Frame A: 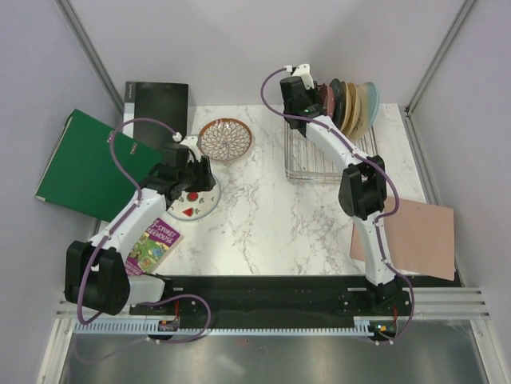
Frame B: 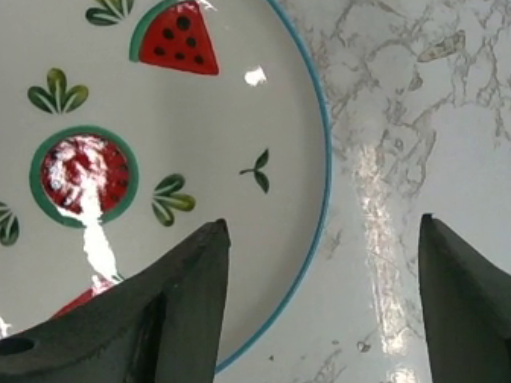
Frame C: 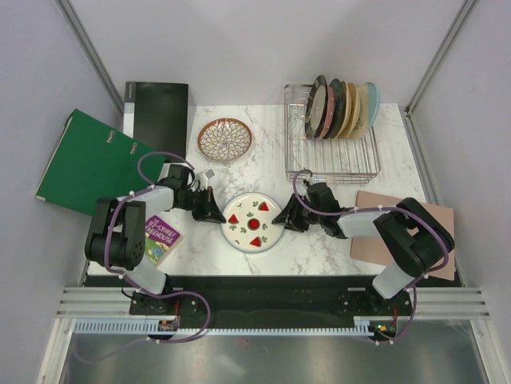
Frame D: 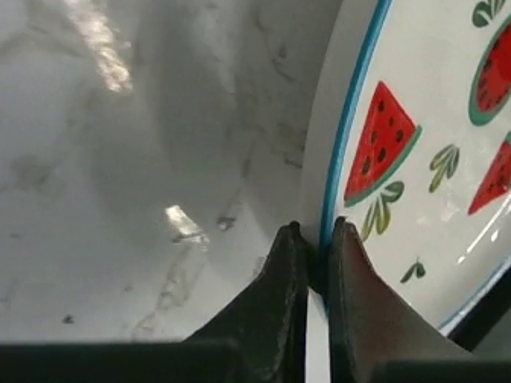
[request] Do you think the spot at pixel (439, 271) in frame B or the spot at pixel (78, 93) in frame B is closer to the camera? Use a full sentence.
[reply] The spot at pixel (439, 271) in frame B is nearer the lens.
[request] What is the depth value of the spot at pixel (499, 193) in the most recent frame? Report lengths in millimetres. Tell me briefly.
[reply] Looks like 244 mm.
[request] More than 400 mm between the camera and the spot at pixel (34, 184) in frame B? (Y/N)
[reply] N
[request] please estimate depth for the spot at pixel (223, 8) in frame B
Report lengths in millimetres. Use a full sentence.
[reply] The spot at pixel (223, 8) in frame B sits about 254 mm away.
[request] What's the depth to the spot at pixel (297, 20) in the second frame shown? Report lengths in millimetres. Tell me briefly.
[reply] That's 261 mm.
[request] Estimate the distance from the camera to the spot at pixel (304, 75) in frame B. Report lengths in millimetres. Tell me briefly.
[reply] Looks like 257 mm.
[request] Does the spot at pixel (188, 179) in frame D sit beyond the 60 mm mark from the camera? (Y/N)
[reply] Y
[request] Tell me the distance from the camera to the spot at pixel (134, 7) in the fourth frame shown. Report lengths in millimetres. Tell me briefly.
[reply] 119 mm.
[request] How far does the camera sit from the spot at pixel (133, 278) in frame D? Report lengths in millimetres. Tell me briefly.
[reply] Looks like 150 mm.
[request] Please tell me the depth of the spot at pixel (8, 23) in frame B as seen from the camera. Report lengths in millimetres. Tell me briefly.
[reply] 246 mm, roughly.
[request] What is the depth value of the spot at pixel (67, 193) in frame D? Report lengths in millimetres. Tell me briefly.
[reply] Somewhere near 129 mm.
